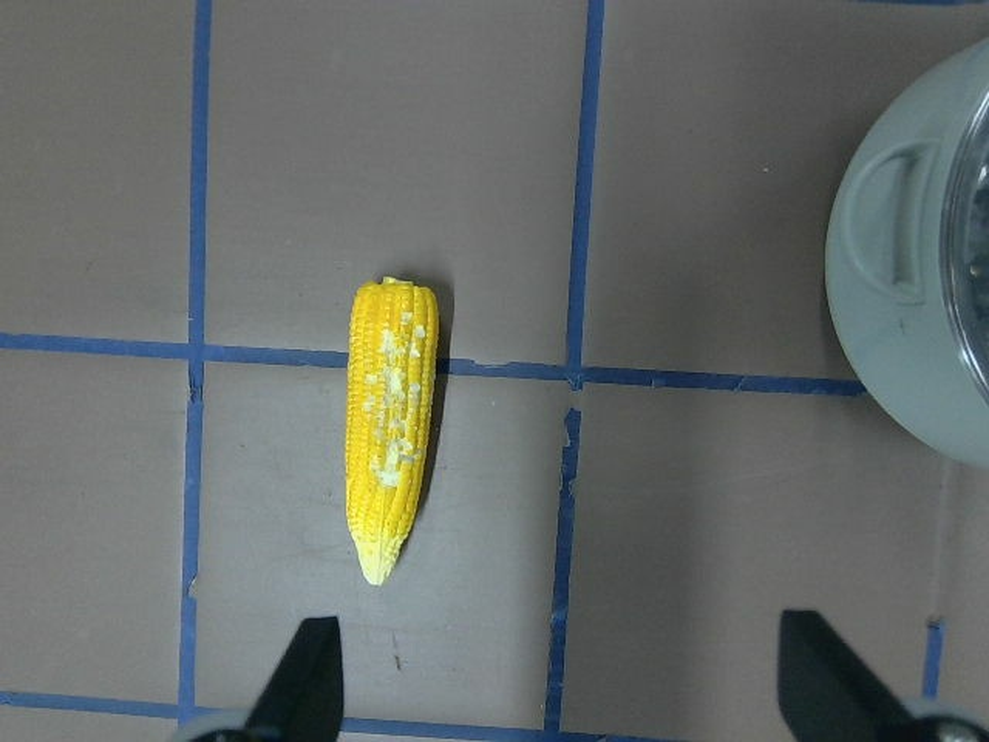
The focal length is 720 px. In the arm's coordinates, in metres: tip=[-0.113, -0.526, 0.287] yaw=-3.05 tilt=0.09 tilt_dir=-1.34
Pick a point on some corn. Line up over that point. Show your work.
Corn: at (393, 317)
Spot straight below the gripper: (528, 452)
Offset right in the image ≈ -0.075 m
Offset up in the image ≈ 0.084 m
Image right, in the arm's axes = (cos(yaw), sin(yaw)) = (cos(-3.05), sin(-3.05)) = (-0.996, -0.091)
Image up, in the arm's axes = (-sin(yaw), cos(yaw)) = (0.091, -0.996)
Move = offset right * image right + offset up * image up = -0.075 * (-0.996, -0.091) + 0.084 * (0.091, -0.996) = (0.082, -0.077) m
Target = tip + move = (-0.113, -0.526) + (0.082, -0.077) = (-0.031, -0.603) m
Distance to move = sqrt(0.082^2 + (-0.077)^2) = 0.112 m
Lined up before moving (within 0.02 m)? 0.112 >= 0.02, so no
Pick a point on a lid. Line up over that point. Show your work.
Lid: at (966, 204)
Spot straight below the gripper: (528, 452)
Offset right in the image ≈ 0.188 m
Offset up in the image ≈ 0.120 m
Image right, in the arm's axes = (cos(yaw), sin(yaw)) = (cos(-3.05), sin(-3.05)) = (-0.996, -0.091)
Image up, in the arm's axes = (-sin(yaw), cos(yaw)) = (0.091, -0.996)
Move = offset right * image right + offset up * image up = 0.188 * (-0.996, -0.091) + 0.120 * (0.091, -0.996) = (-0.176, -0.137) m
Target = tip + move = (-0.113, -0.526) + (-0.176, -0.137) = (-0.289, -0.663) m
Distance to move = sqrt((-0.176)^2 + (-0.137)^2) = 0.223 m
Lined up before moving (within 0.02 m)? 0.223 >= 0.02, so no
